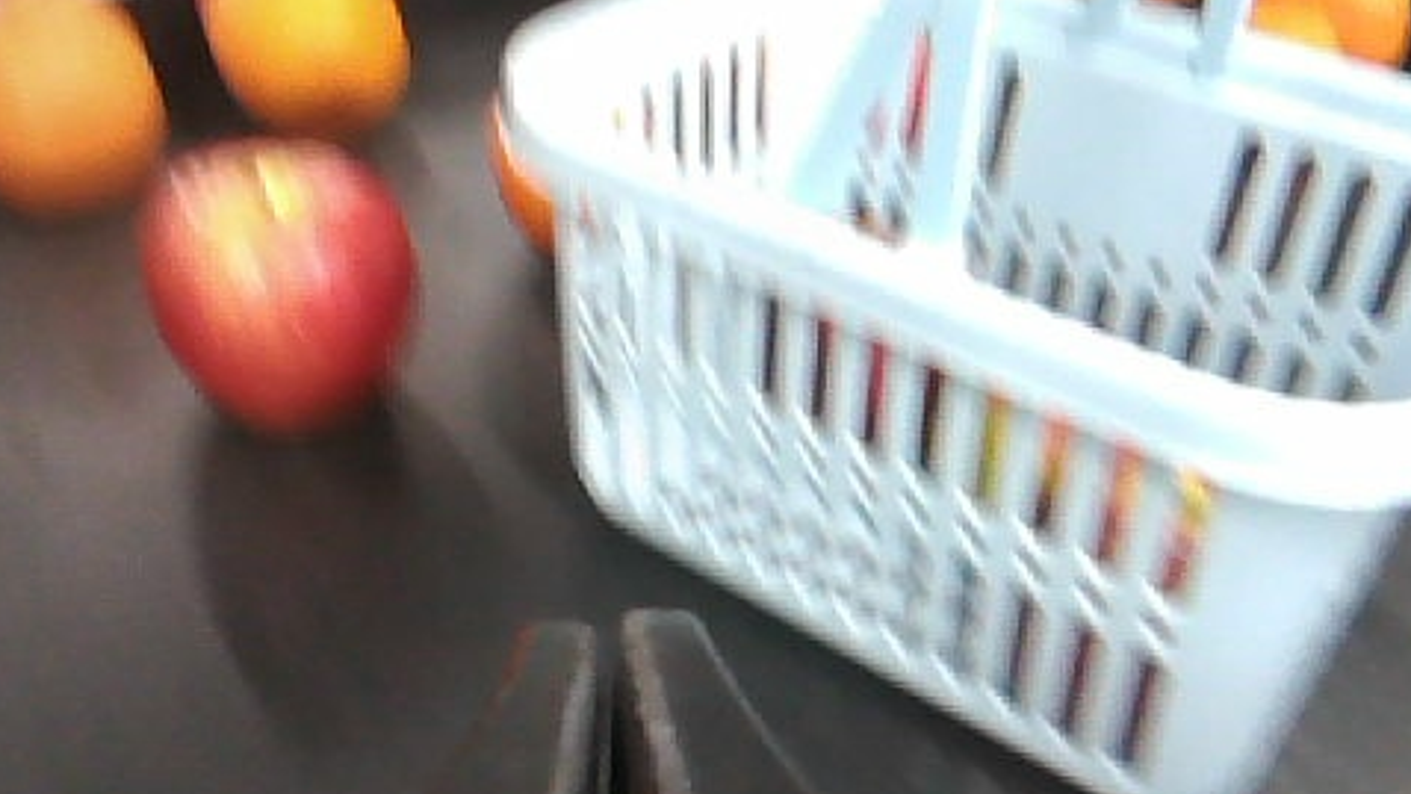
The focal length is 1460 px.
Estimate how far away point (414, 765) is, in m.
0.411
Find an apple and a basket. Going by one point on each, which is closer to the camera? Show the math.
Apple: pixel (273, 243), depth: about 49.6 cm
Basket: pixel (1034, 332), depth: about 31.7 cm
Depths: 31.7 < 49.6
Answer: basket
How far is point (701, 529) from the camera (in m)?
0.447
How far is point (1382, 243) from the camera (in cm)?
44.1
